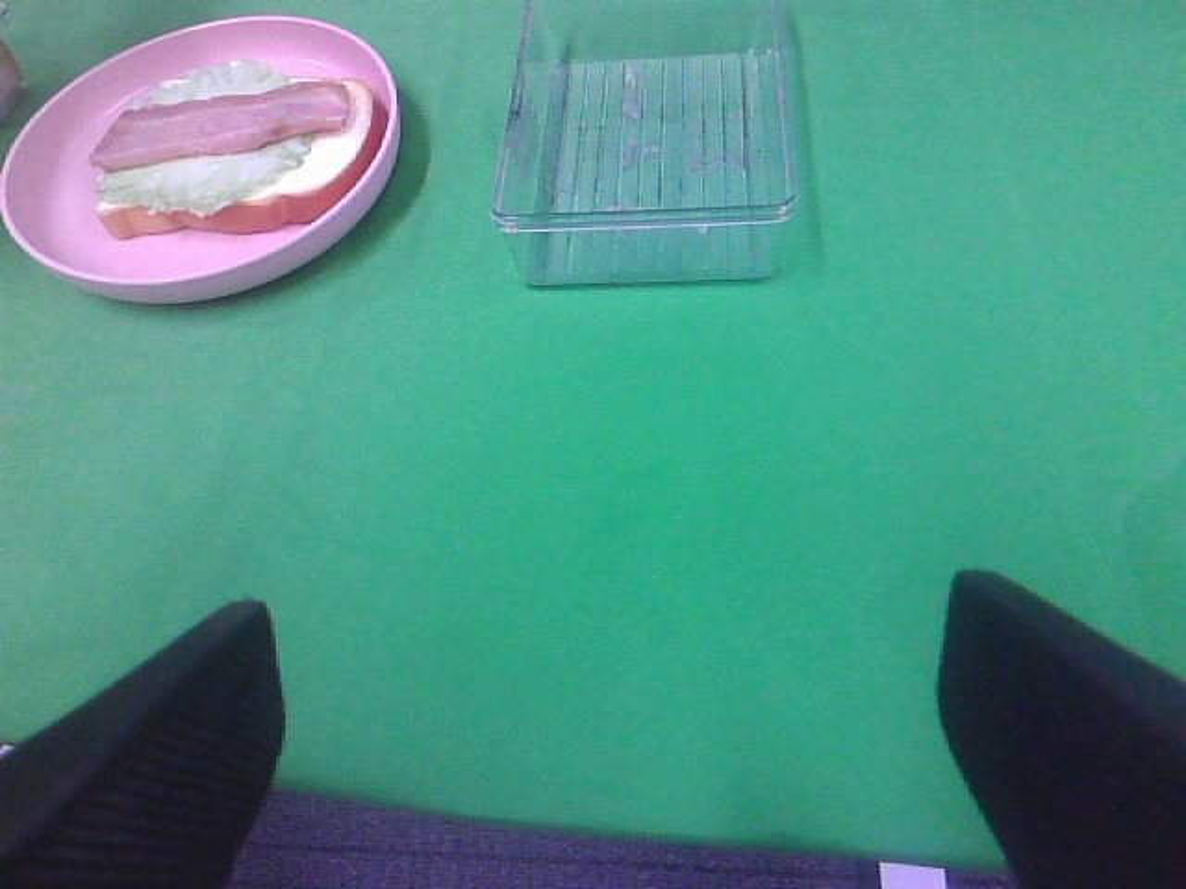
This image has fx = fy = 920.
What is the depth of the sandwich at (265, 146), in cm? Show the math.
Physical size ≈ 15.0 cm
Edges: (93, 152), (378, 143)
Size in the image = √((378 - 93)² + (152 - 143)²) = 285 px
Depth = focal length × physical size / size in the image = 920 × 15.0 / 285 = 48.4 cm
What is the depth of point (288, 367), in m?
0.430
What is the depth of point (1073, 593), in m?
0.332
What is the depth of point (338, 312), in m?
0.445
